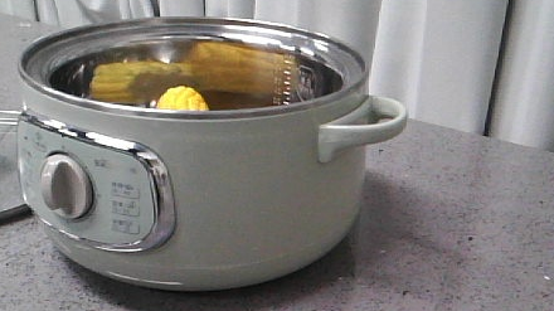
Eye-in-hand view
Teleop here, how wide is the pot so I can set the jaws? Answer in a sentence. The width of the pot is 218 mm.
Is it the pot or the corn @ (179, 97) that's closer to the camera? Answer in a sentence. Weighing the pot against the corn @ (179, 97) for camera distance, the nearer is the pot.
